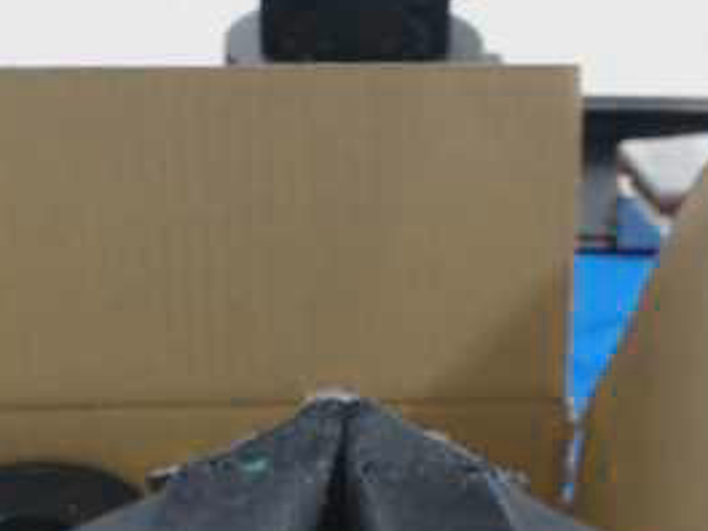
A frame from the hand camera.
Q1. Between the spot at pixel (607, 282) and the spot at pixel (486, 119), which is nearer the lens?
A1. the spot at pixel (486, 119)

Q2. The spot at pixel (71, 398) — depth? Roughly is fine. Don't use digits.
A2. fifty centimetres

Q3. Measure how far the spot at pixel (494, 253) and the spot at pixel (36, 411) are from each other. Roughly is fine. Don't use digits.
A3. fourteen centimetres

